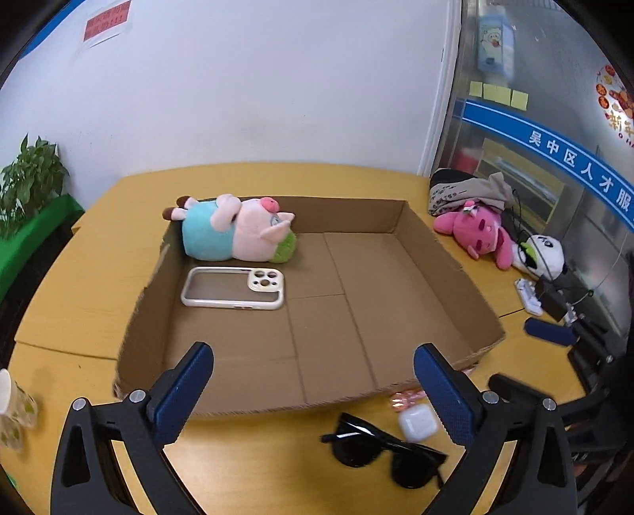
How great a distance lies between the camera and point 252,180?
689 millimetres

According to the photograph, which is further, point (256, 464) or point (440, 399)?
point (256, 464)

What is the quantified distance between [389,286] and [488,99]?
0.947 m

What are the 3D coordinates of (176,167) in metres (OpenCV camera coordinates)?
(-0.533, -0.411, 0.770)

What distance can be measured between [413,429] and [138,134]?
111.7 cm

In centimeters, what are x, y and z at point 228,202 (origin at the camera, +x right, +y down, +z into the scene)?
(-12.5, -10.4, 33.1)

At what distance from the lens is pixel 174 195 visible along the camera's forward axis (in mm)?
577

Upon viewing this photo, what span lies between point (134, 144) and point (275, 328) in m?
0.921

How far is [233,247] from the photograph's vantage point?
34.6 cm

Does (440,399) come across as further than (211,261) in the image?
No

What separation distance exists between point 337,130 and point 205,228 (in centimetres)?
73.6

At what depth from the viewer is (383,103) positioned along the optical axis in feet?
2.484

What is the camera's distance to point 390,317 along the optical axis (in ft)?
1.117

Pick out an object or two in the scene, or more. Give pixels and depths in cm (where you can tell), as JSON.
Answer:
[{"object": "teal shirt", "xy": [228, 235], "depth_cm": 33.4}, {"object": "clear phone case", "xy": [234, 287]}, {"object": "panda plush", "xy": [547, 254]}, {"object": "shallow cardboard box", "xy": [452, 265], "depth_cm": 34.4}, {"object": "pink plush", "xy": [476, 234], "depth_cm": 47.4}, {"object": "paper cup", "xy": [12, 412]}]

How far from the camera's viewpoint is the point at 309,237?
46.9 centimetres

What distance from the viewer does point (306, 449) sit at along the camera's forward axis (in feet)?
0.650

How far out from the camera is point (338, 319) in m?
0.328

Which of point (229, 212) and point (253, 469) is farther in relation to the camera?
point (229, 212)
